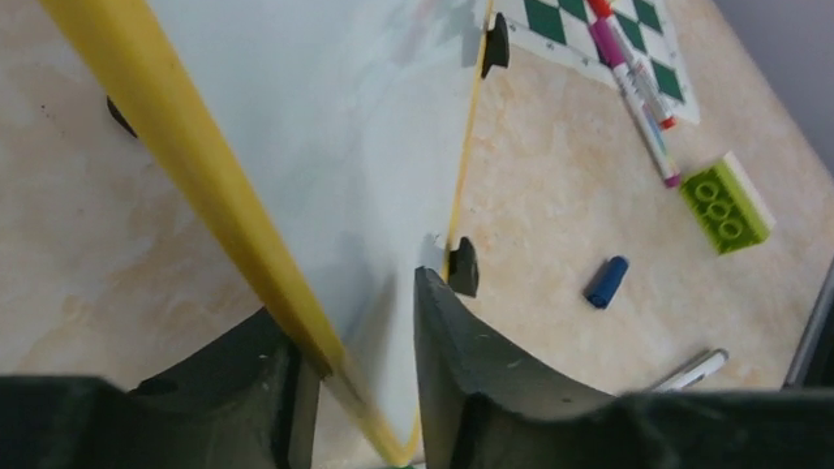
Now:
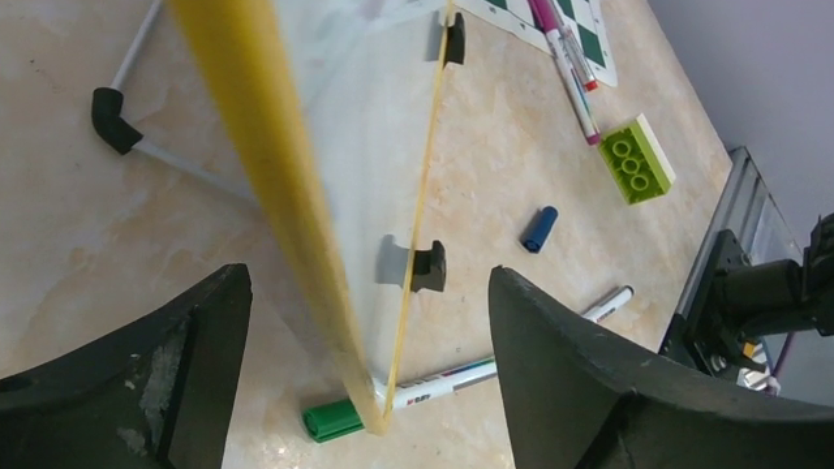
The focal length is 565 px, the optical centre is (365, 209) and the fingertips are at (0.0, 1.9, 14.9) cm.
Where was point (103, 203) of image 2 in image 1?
[103, 250]
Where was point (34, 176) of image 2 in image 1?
[33, 222]
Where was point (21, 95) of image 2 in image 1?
[29, 141]
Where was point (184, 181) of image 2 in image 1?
[192, 227]
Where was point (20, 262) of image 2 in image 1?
[8, 311]
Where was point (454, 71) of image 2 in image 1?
[503, 109]
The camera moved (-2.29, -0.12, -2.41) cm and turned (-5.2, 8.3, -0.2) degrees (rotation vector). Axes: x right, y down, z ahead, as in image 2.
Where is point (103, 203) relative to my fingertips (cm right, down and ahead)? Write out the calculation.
Same point in image 1: (103, 250)
Lens distortion: small
With the camera's turn undone = (103, 250) rotated by (5.2, -8.3, 0.2) degrees = (-4, 199)
Parallax in x = -4 - 103 = -107 px
Pixels from centre = -4 - 365 = -369 px
Depth = (focal length * move right - pixels from centre * move ahead) / parallax = (565 * (-2.29) - (-369) * (-2.41)) / (-107) = (-1293.85 - 889.29) / (-107) = -2183.14 / (-107) = 20.4 cm
Right of the camera = (x - centre x) * depth / focal length = (103 - 365) * 20.4 / 565 = -9.5 cm
Down from the camera = (y - centre y) * depth / focal length = (203 - 209) * 20.4 / 565 = -0.2 cm
From the fingertips = (right, down, depth) - fingertips = (-9.5, -0.2, 20.4) - (0.0, 1.9, 14.9) = (-9.5, -2.1, 5.5) cm
Would the fingertips close on that exact spot? no
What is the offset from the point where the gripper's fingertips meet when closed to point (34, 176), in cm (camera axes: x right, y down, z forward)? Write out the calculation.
Same point in image 1: (33, 222)
Lens distortion: small
With the camera's turn undone = (33, 222) rotated by (5.2, -8.3, 0.2) degrees = (-89, 168)
Parallax in x = -89 - 34 = -123 px
Pixels from centre = -89 - 365 = -454 px
Depth = (focal length * move right - pixels from centre * move ahead) / parallax = (565 * (-2.29) - (-454) * (-2.41)) / (-123) = (-1293.85 - 1094.14) / (-123) = -2387.99 / (-123) = 19.4 cm
Right of the camera = (x - centre x) * depth / focal length = (34 - 365) * 19.4 / 565 = -11.4 cm
Down from the camera = (y - centre y) * depth / focal length = (176 - 209) * 19.4 / 565 = -1.1 cm
From the fingertips = (right, down, depth) - fingertips = (-11.4, -1.1, 19.4) - (0.0, 1.9, 14.9) = (-11.4, -3.0, 4.5) cm
Would the fingertips close on that exact spot? no
